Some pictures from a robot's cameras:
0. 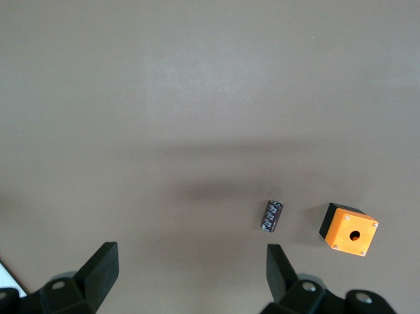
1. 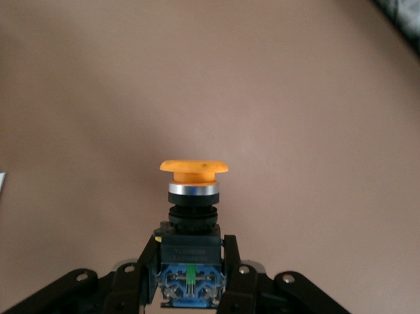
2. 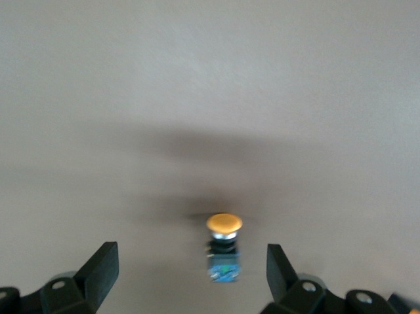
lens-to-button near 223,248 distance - 29.7 centimetres
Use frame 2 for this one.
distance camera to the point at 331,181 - 31.8 centimetres
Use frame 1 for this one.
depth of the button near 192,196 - 14.0 centimetres
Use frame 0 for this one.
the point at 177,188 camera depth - 54.2 centimetres
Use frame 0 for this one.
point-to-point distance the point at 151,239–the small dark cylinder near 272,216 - 27.0 centimetres
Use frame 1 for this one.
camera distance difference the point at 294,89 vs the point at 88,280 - 28.6 centimetres
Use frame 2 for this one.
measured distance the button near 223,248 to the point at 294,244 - 10.4 centimetres
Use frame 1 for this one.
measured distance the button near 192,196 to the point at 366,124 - 37.1 centimetres
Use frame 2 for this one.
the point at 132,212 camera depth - 32.2 centimetres
